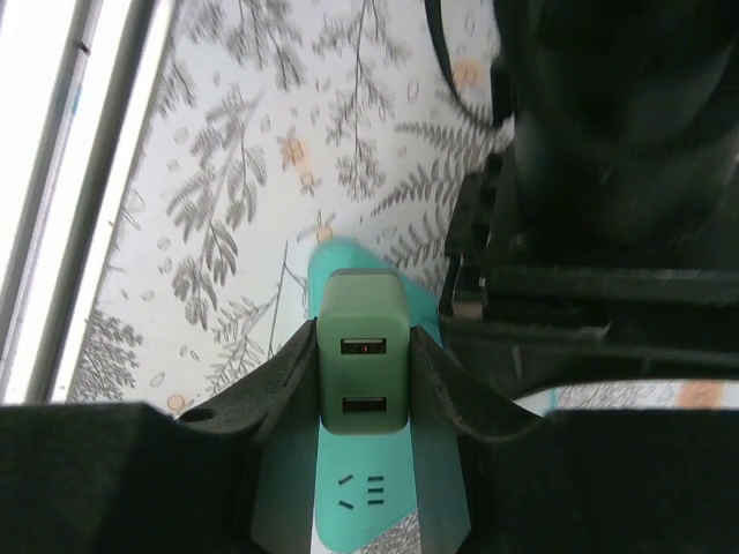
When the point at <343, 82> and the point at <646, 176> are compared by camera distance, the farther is the point at <343, 82>.
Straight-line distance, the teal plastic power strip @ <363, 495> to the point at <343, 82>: 196 mm.
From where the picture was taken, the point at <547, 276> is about 125 mm away.
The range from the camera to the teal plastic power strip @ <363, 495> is 215 mm.
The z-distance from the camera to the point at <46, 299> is 195 mm.
